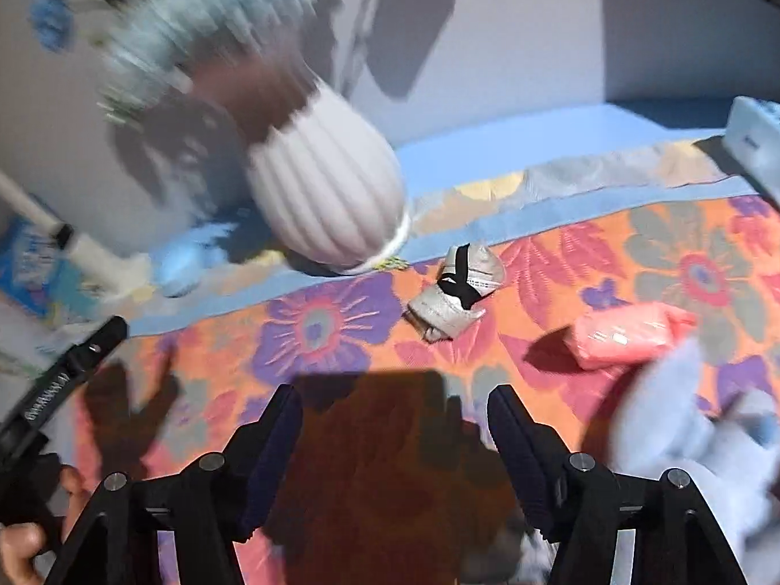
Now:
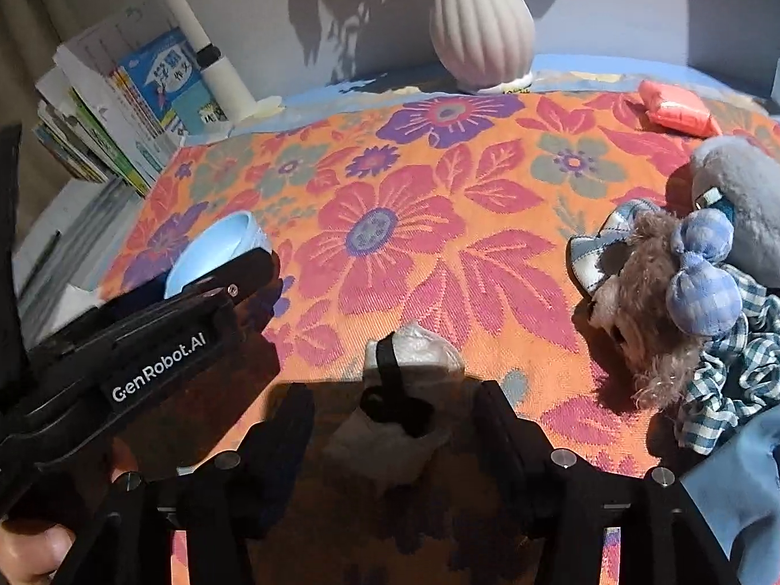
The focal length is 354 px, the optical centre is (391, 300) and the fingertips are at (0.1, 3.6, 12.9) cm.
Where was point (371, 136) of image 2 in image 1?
[246, 374]
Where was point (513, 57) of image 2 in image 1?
[371, 225]
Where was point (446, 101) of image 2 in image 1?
[312, 300]
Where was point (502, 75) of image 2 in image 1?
[365, 251]
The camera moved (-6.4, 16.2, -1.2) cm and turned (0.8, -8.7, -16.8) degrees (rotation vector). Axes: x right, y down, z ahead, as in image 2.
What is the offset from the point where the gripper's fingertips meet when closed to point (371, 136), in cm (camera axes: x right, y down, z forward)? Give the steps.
Same point in image 1: (246, 374)
Lens distortion: too large to triangulate
Estimated depth ~ 26.4 cm
Right of the camera ~ -1.6 cm
Down from the camera ~ -13.3 cm
From the fingertips = (right, down, depth) - fingertips = (-1.6, -13.3, 26.4) - (0.1, 3.6, 12.9) = (-1.7, -16.9, 13.5) cm
Between the fingers? no
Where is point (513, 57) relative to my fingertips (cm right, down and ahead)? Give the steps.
Same point in image 1: (371, 225)
Lens distortion: too large to triangulate
Estimated depth ~ 22.2 cm
Right of the camera ~ 9.8 cm
Down from the camera ~ -19.5 cm
From the fingertips = (right, down, depth) - fingertips = (9.8, -19.5, 22.2) - (0.1, 3.6, 12.9) = (9.7, -23.1, 9.3) cm
Between the fingers? no
